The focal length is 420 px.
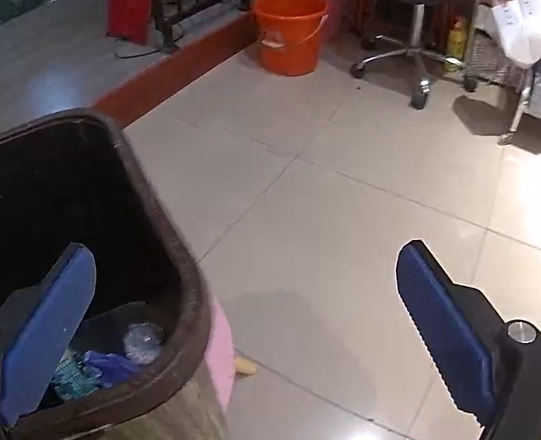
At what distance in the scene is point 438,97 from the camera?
142.7 centimetres

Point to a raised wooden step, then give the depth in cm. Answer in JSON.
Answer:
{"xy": [172, 78], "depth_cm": 142.9}

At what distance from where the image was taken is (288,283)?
37.04 inches

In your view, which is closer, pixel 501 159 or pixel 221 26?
pixel 501 159

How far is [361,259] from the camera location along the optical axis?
0.98 metres

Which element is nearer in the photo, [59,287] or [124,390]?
[59,287]

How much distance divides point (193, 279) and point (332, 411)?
633 mm

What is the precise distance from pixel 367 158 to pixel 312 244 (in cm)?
36.1

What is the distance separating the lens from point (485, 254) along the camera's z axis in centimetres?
95.9

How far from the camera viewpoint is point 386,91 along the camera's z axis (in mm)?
1450

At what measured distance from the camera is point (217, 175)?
1177mm

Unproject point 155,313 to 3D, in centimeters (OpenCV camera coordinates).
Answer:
(-15.1, 12.9, 53.7)

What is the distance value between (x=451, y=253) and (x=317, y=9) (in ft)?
3.48

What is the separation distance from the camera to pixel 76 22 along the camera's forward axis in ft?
5.54

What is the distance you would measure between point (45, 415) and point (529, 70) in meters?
1.40

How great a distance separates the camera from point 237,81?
1515 mm

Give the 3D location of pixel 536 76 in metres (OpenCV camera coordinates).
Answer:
(0.829, -0.395, 1.040)

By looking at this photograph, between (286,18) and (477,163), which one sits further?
(286,18)
